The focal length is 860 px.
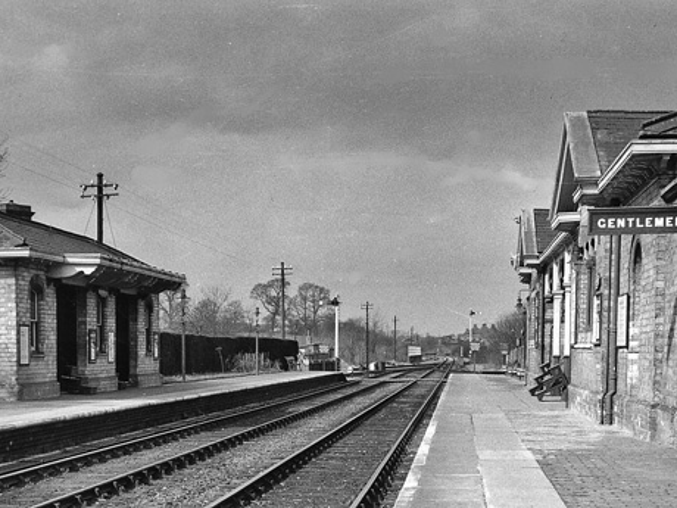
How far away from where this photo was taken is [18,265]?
60.1ft

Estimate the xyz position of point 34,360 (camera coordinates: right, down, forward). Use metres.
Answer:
(-6.78, 2.36, 19.12)

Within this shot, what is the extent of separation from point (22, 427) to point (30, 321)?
22.7ft

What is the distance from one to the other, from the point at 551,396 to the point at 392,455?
13318mm

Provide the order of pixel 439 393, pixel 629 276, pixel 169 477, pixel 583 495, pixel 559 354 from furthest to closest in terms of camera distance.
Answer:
pixel 439 393 > pixel 559 354 > pixel 629 276 > pixel 169 477 > pixel 583 495

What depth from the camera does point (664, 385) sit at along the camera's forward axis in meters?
12.4

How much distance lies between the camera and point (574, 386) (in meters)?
19.7

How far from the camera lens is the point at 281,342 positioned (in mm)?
58082

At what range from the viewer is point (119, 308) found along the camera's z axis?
24.9 meters

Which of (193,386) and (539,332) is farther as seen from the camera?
(539,332)

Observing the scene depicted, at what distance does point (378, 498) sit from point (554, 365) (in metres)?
17.2

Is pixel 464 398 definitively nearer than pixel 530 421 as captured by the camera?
No

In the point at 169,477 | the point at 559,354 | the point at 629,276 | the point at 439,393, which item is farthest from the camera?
the point at 439,393

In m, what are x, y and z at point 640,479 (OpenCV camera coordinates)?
(3.28, 2.45, 9.47)

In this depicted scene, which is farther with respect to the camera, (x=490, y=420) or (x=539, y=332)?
(x=539, y=332)

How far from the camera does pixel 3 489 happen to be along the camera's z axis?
33.0ft

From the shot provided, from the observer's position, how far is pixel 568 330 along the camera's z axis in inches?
881

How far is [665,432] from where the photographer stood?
469 inches

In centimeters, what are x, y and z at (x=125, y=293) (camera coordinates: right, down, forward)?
(-608, 114, 2456)

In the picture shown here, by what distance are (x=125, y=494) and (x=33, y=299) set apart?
1037cm

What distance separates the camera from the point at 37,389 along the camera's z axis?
62.7 ft

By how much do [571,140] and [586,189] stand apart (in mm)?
1245

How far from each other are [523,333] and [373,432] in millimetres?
28737
